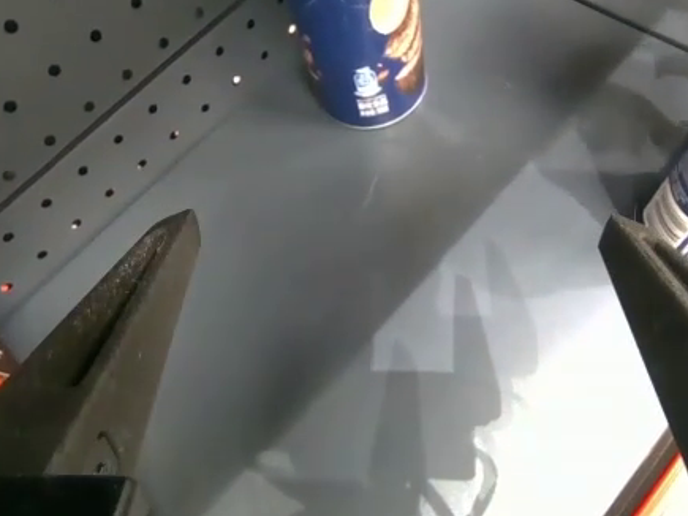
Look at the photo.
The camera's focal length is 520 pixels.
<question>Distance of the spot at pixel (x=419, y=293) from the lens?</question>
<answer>25.8 centimeters.</answer>
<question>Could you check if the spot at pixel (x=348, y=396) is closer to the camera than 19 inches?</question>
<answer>Yes.</answer>
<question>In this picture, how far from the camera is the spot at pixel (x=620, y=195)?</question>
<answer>26.3 centimeters.</answer>
